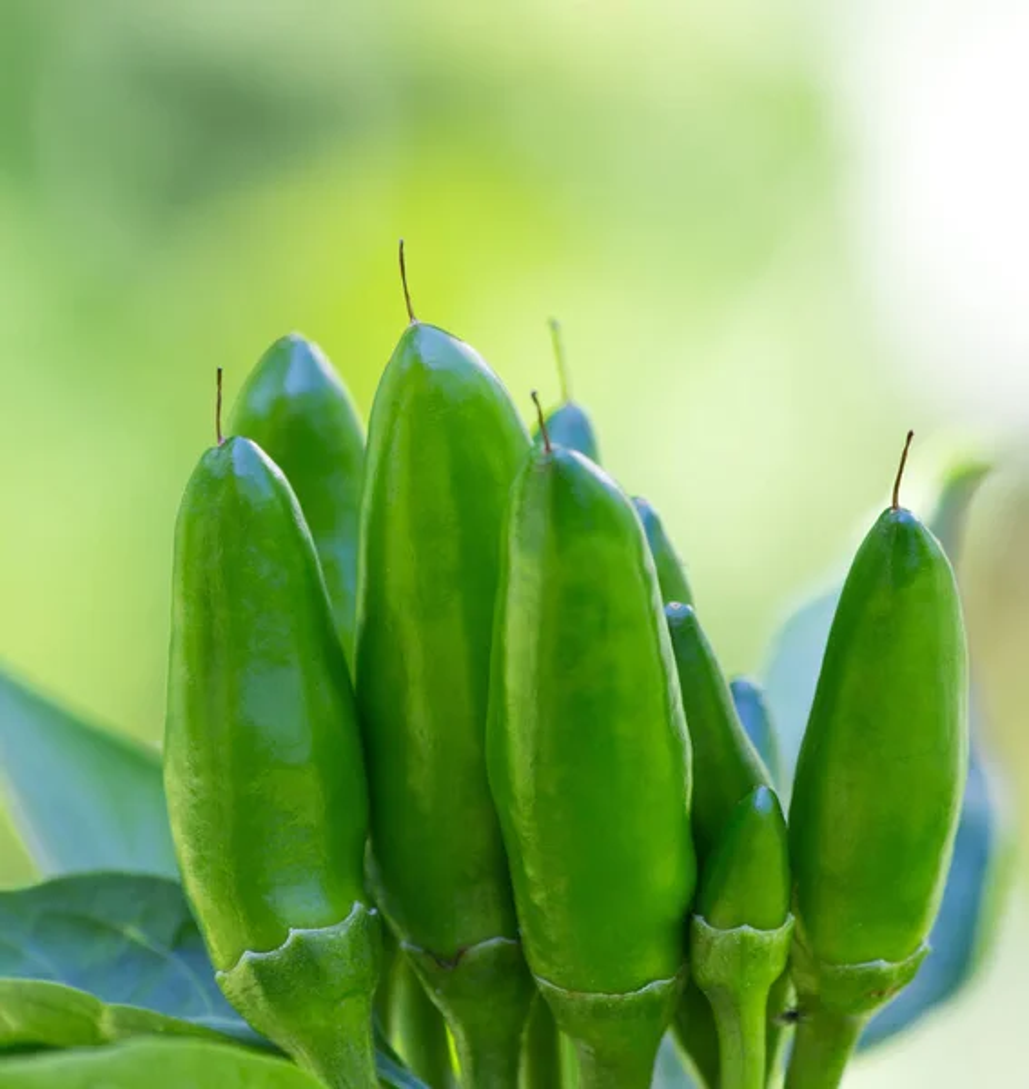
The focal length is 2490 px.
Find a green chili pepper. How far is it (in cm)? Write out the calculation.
Location: (443, 686)
Edge pixels: (421, 323), (465, 1079)
Span in the image = √((465 - 421)² + (1079 - 323)²) = 757 px
Actual span ≈ 5.5 cm
Distance from the camera = focal length × actual span / span in the image = 2490 × 5.5 / 757 = 18.1 cm
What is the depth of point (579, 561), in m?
0.170
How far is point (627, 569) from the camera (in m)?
0.171
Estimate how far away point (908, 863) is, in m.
0.182
